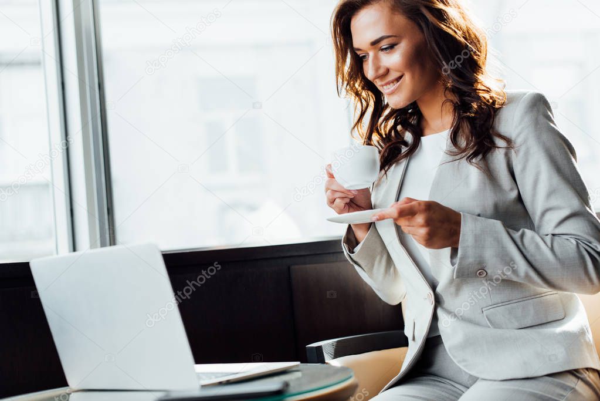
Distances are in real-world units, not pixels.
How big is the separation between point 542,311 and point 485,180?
0.32 m

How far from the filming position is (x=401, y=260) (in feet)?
4.87

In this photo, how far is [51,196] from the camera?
201 centimetres

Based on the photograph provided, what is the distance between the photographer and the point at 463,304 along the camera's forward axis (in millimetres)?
1354

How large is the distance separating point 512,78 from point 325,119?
2.68ft

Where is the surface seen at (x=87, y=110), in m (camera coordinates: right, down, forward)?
(-0.75, -0.32, 2.05)

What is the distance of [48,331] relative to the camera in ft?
5.73

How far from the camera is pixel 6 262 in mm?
1696

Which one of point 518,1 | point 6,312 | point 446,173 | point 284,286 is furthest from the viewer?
point 518,1

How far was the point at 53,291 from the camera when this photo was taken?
45.1 inches

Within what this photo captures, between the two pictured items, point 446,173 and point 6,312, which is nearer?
point 446,173

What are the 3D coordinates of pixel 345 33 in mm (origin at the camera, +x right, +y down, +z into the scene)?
(130, -479, 1663)

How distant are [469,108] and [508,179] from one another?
0.21 m

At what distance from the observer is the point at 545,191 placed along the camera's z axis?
49.4 inches

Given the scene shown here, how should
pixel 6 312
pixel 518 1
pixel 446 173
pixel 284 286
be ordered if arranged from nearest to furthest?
1. pixel 446 173
2. pixel 6 312
3. pixel 284 286
4. pixel 518 1

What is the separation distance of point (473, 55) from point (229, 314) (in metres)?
1.13

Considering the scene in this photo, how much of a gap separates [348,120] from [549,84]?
872 millimetres

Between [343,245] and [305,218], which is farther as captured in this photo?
[305,218]

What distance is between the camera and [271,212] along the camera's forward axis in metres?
2.22

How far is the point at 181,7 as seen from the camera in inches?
86.7

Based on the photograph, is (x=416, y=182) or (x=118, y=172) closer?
(x=416, y=182)

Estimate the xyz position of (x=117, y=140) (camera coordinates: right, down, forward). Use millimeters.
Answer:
(-672, -220, 2125)

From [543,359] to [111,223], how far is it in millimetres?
1499
